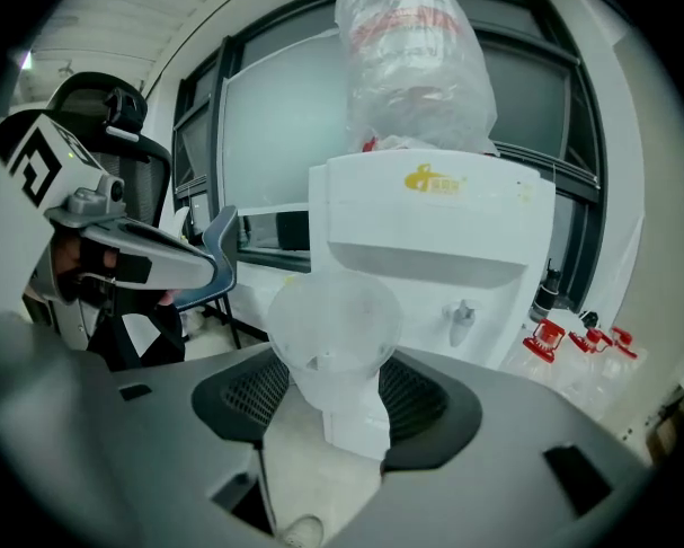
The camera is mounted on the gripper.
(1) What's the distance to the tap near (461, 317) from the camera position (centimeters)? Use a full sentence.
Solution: Seen from the camera, the tap near (461, 317) lies at a depth of 16.5 centimeters.
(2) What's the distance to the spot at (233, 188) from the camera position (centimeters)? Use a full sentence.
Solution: Seen from the camera, the spot at (233, 188) lies at a depth of 111.9 centimeters.
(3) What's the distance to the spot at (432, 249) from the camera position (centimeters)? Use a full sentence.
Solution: Seen from the camera, the spot at (432, 249) lies at a depth of 16.6 centimeters.
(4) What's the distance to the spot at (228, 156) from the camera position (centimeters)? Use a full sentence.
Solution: Seen from the camera, the spot at (228, 156) lies at a depth of 103.4 centimeters.
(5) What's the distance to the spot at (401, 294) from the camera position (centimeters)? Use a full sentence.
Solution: Seen from the camera, the spot at (401, 294) lies at a depth of 23.4 centimeters.
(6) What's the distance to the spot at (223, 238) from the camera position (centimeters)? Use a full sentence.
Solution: Seen from the camera, the spot at (223, 238) lies at a depth of 65.4 centimeters.
